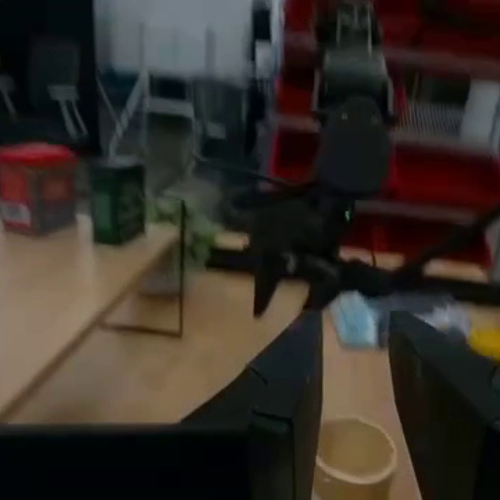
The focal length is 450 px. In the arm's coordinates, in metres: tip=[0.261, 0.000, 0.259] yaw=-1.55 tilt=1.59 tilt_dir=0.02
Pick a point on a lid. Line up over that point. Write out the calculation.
Lid: at (43, 154)
Going straight down, the gripper lands: below the image
Error right in the image: about -0.273 m
Error up in the image: about 0.342 m
Image right, in the arm's axes = (cos(yaw), sin(yaw)) = (cos(-1.55), sin(-1.55)) = (0.021, -1.000)
Image up, in the arm's axes = (-sin(yaw), cos(yaw)) = (1.000, 0.021)
Move = error right * image right + error up * image up = -0.273 * (0.021, -1.000) + 0.342 * (1.000, 0.021) = (0.336, 0.280) m
Target = tip + move = (0.261, 0.000) + (0.336, 0.280) = (0.597, 0.280) m
Length of the move = sqrt(0.336^2 + 0.280^2) = 0.437 m
Lined up before the move (within 0.02 m)? 0.437 >= 0.02, so no
